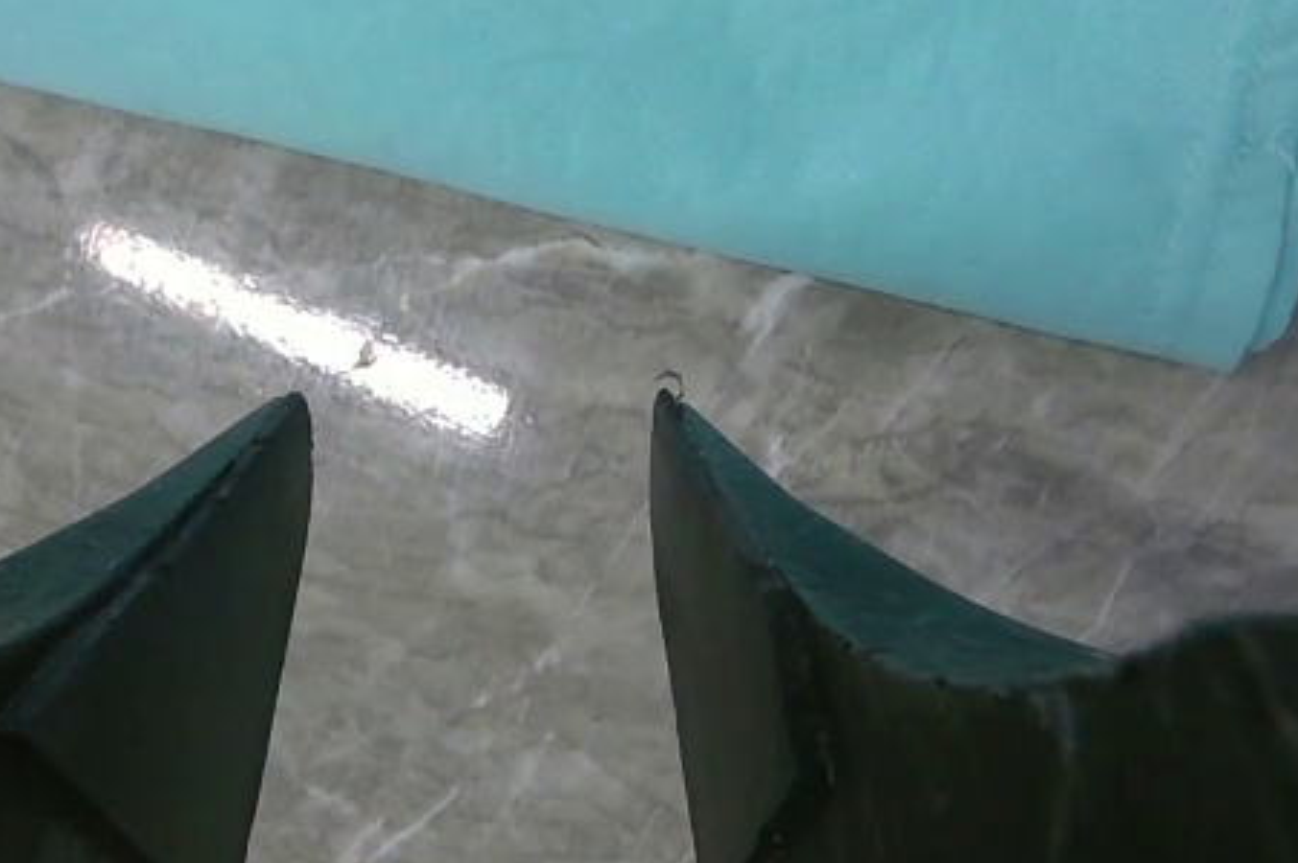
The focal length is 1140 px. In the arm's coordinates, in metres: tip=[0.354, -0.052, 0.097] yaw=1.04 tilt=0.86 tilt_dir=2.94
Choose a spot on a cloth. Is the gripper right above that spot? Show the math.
Cloth: at (974, 4)
Spot straight below the gripper: (641, 350)
Gap right in the picture ≈ 0.061 m
Gap up in the picture ≈ 0.065 m
Picture right, in the arm's axes = (cos(yaw), sin(yaw)) = (cos(1.04), sin(1.04)) = (0.506, 0.862)
Picture up, in the arm's axes = (-sin(yaw), cos(yaw)) = (-0.862, 0.506)
Move = gap right · picture right + gap up · picture up = 0.061 · (0.506, 0.862) + 0.065 · (-0.862, 0.506) = (-0.025, 0.085) m
Target = tip + move = (0.354, -0.052) + (-0.025, 0.085) = (0.329, 0.033) m
Distance to move = √((-0.025)² + 0.085²) = 0.089 m
Lined up (within 0.02 m)? 0.089 ≥ 0.02, so no
